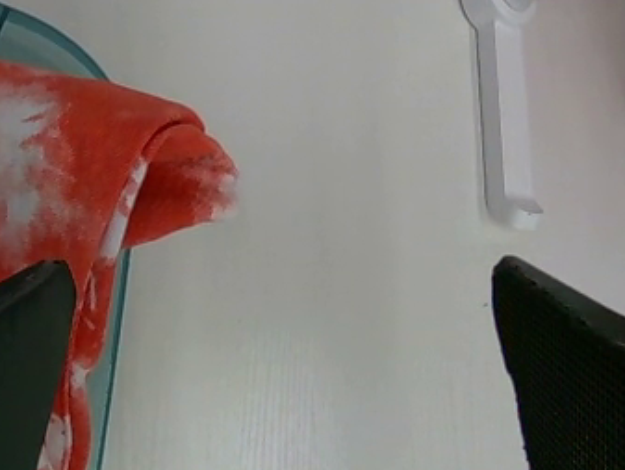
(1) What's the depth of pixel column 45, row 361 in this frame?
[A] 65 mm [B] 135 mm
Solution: B
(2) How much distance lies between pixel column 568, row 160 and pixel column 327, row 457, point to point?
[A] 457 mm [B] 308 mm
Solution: B
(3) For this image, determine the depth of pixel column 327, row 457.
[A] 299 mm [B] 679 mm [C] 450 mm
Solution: C
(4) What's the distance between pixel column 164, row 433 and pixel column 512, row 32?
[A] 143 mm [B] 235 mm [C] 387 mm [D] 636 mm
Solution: C
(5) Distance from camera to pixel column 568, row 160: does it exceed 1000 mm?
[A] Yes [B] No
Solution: B
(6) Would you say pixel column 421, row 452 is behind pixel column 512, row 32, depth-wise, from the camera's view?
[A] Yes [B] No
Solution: B
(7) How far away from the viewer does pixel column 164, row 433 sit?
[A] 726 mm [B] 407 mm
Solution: B
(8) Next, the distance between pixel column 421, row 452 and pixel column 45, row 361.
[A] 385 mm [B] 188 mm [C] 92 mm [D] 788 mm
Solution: A
